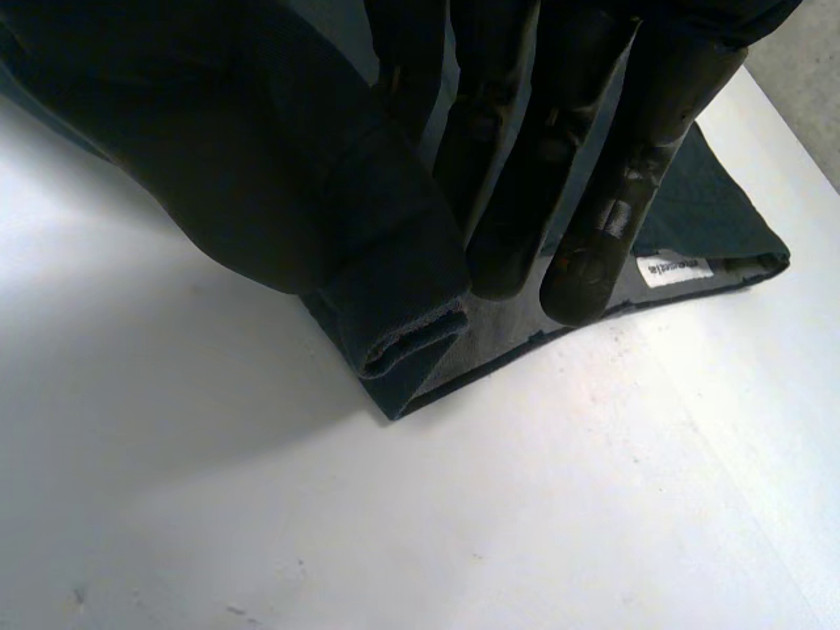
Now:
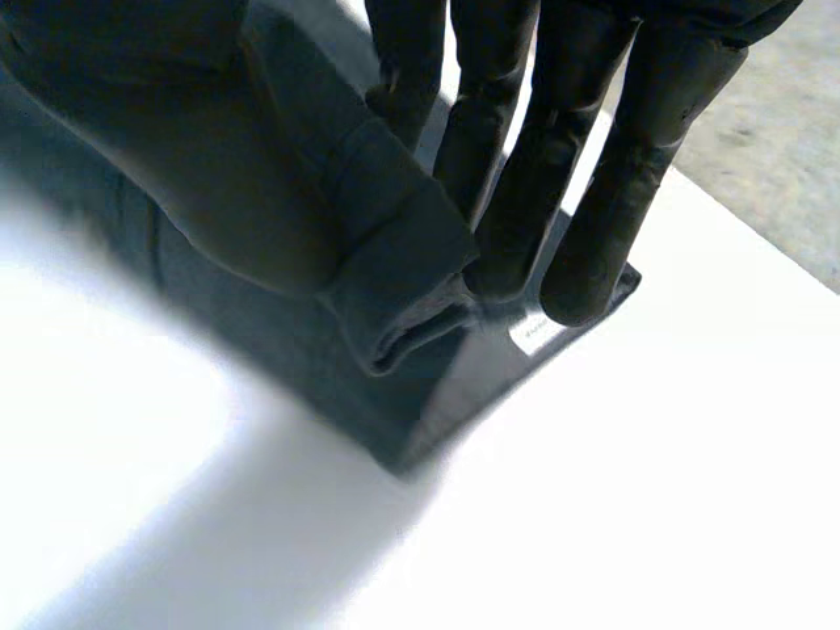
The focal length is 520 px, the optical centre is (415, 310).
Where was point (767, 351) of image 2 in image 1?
out of view
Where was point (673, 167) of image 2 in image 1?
[800, 143]
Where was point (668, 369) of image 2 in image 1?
[764, 324]
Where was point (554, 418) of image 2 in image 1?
[651, 325]
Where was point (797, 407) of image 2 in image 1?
out of view
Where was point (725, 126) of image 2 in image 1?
out of view
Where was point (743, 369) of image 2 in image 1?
[832, 352]
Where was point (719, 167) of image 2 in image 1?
out of view
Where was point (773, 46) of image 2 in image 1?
out of view
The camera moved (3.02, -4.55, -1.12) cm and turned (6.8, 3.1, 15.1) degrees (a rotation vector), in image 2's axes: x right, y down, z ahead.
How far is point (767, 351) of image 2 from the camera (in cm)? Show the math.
Same point in image 1: out of view, so can't triangulate
Estimated depth ≈ 42.3 cm
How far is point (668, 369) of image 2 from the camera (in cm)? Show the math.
Same point in image 1: (764, 324)
Lens distortion: small
Corrected for the turn = (764, 324) rotated by (-6.8, -3.1, -15.1) degrees = (725, 299)
Shift in y = 299 - 369 = -70 px
Pixels from centre = 299 - 310 = -11 px
Depth = (focal length * move down - pixels from centre * move ahead) / shift = (520 * (-4.55) - (-11) * (-1.12)) / (-70) = (-2366 - 12.32) / (-70) = -2378.32 / (-70) = 34.0 cm
